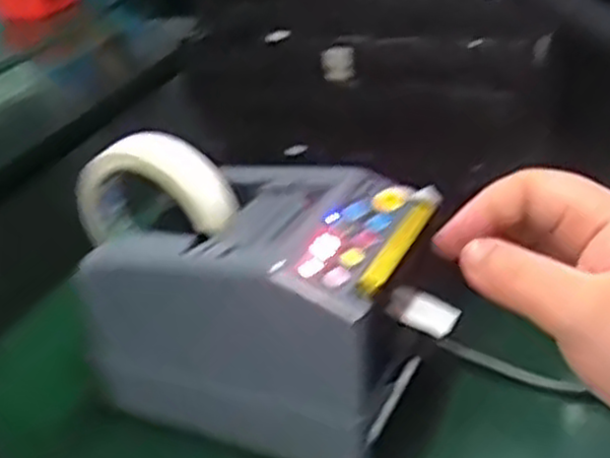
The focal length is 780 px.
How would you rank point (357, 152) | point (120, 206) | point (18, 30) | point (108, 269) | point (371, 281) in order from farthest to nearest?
point (18, 30) → point (357, 152) → point (120, 206) → point (108, 269) → point (371, 281)

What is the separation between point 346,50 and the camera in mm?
496

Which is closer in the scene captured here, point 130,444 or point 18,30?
point 130,444

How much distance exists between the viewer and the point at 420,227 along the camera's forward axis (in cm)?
41.0

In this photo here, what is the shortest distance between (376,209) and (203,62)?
0.648ft

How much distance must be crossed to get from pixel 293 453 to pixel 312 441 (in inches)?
0.65

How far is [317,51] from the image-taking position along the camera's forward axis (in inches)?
19.99

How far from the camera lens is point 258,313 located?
38.8 centimetres

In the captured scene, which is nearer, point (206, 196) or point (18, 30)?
point (206, 196)

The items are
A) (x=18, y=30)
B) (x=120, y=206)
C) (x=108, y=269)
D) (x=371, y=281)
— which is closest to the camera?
(x=371, y=281)

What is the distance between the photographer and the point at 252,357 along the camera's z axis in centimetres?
40.5

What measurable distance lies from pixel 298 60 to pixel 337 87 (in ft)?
0.103

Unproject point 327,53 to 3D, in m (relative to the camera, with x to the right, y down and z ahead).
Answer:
(0.014, -0.113, 0.503)

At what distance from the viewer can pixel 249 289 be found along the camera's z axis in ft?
1.255

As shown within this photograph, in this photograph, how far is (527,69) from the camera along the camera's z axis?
466mm

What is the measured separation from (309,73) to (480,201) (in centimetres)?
24.4

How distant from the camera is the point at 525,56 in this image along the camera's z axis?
18.30 inches

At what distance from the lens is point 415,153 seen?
51.1 cm

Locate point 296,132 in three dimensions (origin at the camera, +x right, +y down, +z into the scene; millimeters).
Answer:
(-6, -68, 547)

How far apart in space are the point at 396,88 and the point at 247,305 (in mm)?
185

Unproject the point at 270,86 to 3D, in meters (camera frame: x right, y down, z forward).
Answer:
(-0.024, -0.097, 0.533)

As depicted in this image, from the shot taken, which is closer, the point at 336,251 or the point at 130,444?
the point at 336,251

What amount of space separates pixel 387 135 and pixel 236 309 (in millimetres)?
179
